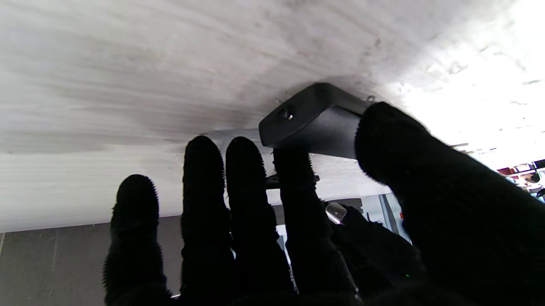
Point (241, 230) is 0.046 meters above the work surface.
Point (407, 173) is 0.039 meters above the work surface.
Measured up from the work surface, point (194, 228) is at 0.042 meters.
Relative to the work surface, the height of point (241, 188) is 0.029 meters.
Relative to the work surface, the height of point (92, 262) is 0.056 meters.
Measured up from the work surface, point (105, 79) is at 0.000 meters.
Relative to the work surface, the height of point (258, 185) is 0.029 meters.
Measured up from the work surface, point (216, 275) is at 0.059 meters.
